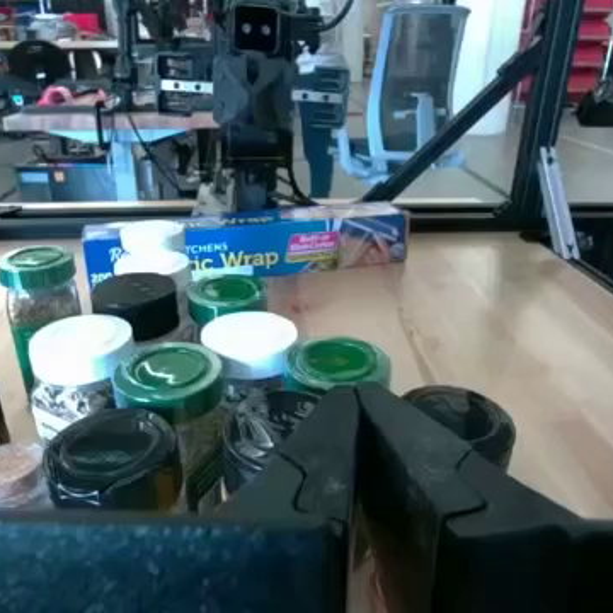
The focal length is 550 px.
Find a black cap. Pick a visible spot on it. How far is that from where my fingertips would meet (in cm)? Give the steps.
Where the fingertips would meet: at (349, 407), depth ≈ 11.0 cm
Black cap: at (133, 297), depth ≈ 27.9 cm
Forward = object depth − fingertip depth = 27.9 − 11.0 = 16.9 cm
Right of the fingertips ≈ -9.3 cm
Down from the fingertips ≈ -2.6 cm
Distance = √(forward² + right² + down²) = √(16.9² + (-9.3)² + (-2.6)²) = 19.5 cm
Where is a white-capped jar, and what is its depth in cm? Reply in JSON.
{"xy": [80, 346], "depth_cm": 24.0}
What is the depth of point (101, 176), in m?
2.230
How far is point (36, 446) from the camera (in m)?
0.252
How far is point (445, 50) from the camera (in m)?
2.310
